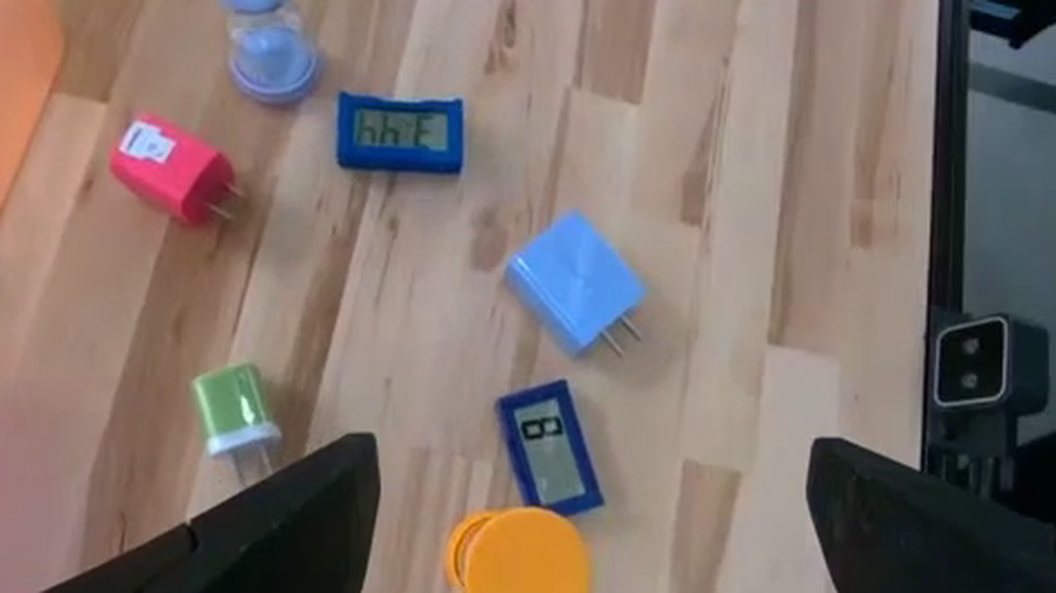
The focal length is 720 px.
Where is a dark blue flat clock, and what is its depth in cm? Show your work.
Position in the image: (550, 450)
Edges: (510, 464), (586, 441)
Span in the image = sqrt((586 - 510)^2 + (464 - 441)^2) = 79 px
Physical span: about 3.8 cm
Distance from the camera = focal length * physical span / span in the image = 720 * 3.8 / 79 = 34.6 cm
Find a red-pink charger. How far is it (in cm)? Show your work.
Position in the image: (171, 171)
Edges: (152, 205), (194, 135)
Span in the image = sqrt((194 - 152)^2 + (205 - 135)^2) = 82 px
Physical span: about 3.7 cm
Distance from the camera = focal length * physical span / span in the image = 720 * 3.7 / 82 = 32.5 cm
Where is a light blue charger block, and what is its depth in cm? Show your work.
Position in the image: (578, 284)
Edges: (537, 236), (614, 327)
Span in the image = sqrt((614 - 537)^2 + (327 - 236)^2) = 119 px
Physical span: about 5.7 cm
Distance from the camera = focal length * physical span / span in the image = 720 * 5.7 / 119 = 34.5 cm
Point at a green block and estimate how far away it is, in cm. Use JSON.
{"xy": [231, 408], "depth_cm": 30.3}
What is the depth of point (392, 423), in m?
0.341
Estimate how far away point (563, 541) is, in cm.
24.6
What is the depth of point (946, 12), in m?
0.451
